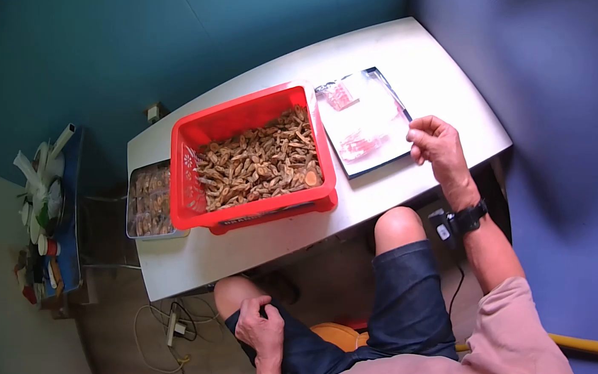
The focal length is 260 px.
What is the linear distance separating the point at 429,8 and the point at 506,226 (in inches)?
25.09

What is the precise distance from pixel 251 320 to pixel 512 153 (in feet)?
2.212

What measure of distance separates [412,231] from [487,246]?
148mm

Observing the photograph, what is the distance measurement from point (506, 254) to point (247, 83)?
0.666m

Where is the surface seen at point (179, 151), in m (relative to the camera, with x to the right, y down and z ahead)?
(-0.238, -0.069, 0.475)

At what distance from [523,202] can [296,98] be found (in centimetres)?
56.4

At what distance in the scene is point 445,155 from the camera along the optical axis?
0.339 meters

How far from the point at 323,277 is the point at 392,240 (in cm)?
50.4

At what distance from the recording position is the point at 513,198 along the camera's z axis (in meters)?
0.475

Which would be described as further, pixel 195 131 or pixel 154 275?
pixel 154 275

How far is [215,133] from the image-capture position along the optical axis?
53.5 centimetres

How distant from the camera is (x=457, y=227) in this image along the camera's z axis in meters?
0.353

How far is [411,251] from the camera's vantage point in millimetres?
429

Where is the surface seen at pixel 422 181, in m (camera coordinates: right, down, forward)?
(0.257, -0.011, 0.499)

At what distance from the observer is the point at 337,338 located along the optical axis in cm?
55.1

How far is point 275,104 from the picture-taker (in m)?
0.482

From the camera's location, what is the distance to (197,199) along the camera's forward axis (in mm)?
502

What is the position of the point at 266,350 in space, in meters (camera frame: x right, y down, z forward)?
(-0.064, 0.285, 0.390)

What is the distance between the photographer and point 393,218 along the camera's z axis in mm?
474

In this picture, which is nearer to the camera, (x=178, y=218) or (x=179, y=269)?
(x=178, y=218)
